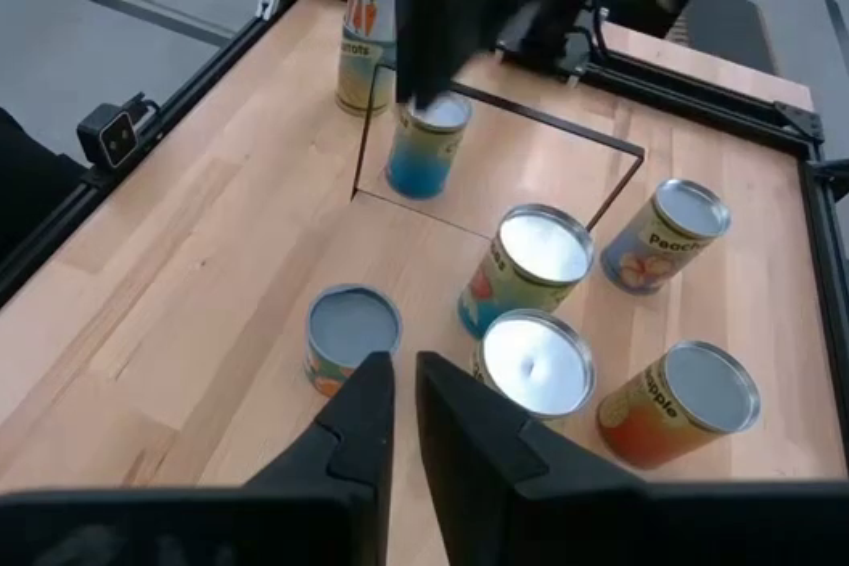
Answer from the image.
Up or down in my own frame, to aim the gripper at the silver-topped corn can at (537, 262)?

down

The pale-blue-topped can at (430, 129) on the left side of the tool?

no

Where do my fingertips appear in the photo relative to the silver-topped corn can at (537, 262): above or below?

below

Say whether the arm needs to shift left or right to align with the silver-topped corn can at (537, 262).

right

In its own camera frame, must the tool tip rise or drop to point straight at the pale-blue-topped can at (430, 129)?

up

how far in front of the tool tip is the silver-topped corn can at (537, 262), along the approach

9.2 inches

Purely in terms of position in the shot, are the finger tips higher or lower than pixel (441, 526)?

higher

